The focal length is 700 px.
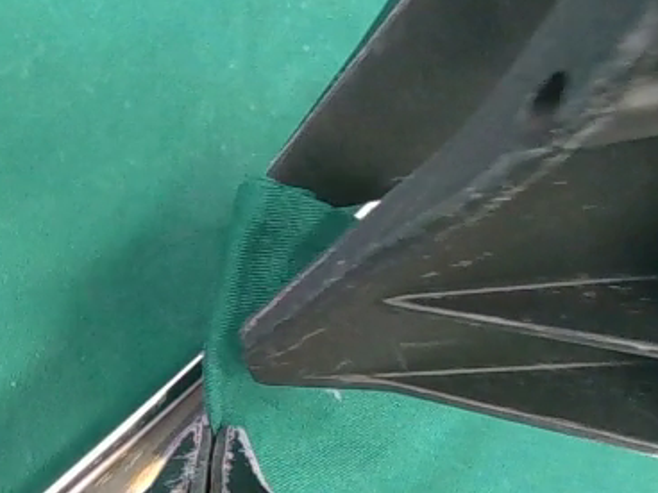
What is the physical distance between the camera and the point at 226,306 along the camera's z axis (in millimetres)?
150

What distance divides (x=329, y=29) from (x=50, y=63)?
0.108 m

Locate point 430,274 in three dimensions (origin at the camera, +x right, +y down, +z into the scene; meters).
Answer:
(0.015, 0.004, 0.110)

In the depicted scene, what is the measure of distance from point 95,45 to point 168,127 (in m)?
0.033

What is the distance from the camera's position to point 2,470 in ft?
0.554

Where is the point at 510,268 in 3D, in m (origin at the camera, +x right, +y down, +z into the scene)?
(0.027, 0.004, 0.108)

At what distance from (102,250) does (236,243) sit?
6.6cm

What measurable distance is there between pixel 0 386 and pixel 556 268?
0.465 ft

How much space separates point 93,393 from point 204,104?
101mm

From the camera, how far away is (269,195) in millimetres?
152

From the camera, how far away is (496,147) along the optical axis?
3.50 inches

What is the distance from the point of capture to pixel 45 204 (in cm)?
19.3

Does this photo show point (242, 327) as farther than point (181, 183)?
No

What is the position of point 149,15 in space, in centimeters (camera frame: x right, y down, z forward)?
(-5.8, -7.4, 22.8)

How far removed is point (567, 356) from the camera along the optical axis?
0.400 feet

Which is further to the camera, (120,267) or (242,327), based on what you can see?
(120,267)

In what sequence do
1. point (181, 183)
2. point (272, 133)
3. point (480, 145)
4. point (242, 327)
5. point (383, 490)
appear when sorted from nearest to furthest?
point (480, 145) < point (242, 327) < point (383, 490) < point (181, 183) < point (272, 133)

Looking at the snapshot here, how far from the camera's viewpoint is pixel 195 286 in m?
0.214

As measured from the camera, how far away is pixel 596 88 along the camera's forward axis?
7.5 centimetres

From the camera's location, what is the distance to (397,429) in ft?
0.588

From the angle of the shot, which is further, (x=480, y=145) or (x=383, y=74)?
(x=383, y=74)

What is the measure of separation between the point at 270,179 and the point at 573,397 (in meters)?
0.076

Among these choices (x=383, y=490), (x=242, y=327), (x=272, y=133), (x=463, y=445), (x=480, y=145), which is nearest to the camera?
(x=480, y=145)
